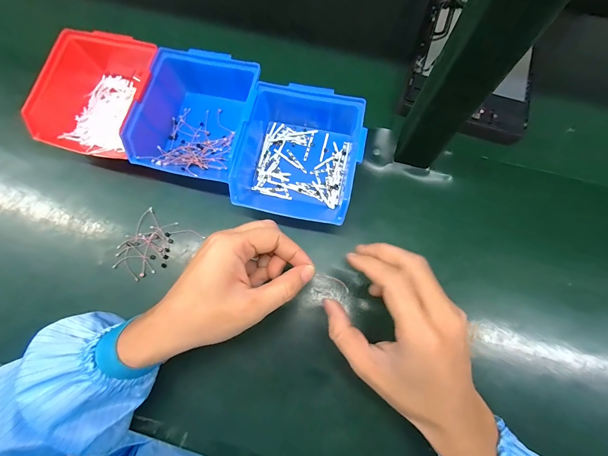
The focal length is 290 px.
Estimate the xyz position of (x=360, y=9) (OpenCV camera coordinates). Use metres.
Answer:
(0.129, -0.494, 0.654)

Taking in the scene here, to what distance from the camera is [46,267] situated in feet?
1.085

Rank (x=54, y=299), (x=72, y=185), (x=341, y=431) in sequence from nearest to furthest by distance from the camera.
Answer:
(x=341, y=431)
(x=54, y=299)
(x=72, y=185)

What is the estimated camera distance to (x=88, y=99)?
1.241 ft

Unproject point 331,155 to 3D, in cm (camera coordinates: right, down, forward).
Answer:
(3.4, -9.0, 35.7)

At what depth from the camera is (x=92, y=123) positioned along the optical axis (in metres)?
0.359

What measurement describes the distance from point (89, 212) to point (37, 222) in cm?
6.0

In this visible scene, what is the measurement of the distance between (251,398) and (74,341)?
168 millimetres

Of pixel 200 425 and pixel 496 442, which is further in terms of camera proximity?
pixel 200 425

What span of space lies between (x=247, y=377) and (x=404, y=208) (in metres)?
0.258

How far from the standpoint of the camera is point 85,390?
21.2cm

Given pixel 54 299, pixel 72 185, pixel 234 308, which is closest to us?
pixel 234 308

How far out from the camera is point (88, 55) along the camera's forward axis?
36.2 centimetres

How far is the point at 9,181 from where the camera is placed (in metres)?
0.361

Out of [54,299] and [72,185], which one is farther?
[72,185]

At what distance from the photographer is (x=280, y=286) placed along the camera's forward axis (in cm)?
22.5

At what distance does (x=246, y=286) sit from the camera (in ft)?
0.729

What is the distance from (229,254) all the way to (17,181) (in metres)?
0.345

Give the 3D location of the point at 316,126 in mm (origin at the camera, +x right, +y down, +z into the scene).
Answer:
(16, -128, 367)

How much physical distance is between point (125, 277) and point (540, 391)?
1.505 feet

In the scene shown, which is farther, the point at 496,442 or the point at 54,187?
the point at 54,187

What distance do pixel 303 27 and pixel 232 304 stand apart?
0.792 m

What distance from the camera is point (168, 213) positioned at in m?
0.350
